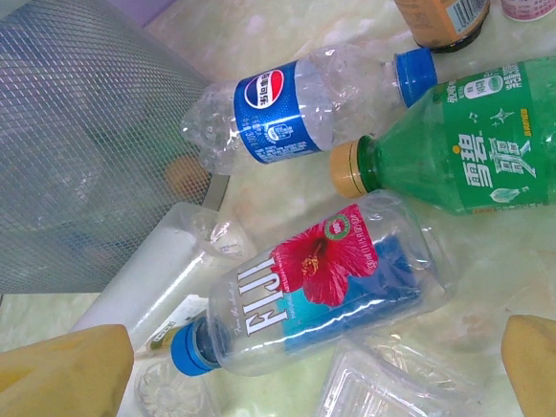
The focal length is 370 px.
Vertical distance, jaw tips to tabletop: 11.5cm
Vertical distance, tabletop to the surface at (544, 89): 5.9cm
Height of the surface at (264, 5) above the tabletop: 0.0cm
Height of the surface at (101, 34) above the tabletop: 11.8cm
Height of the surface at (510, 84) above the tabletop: 6.0cm
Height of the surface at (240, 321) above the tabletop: 5.4cm
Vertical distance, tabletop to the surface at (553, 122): 5.9cm
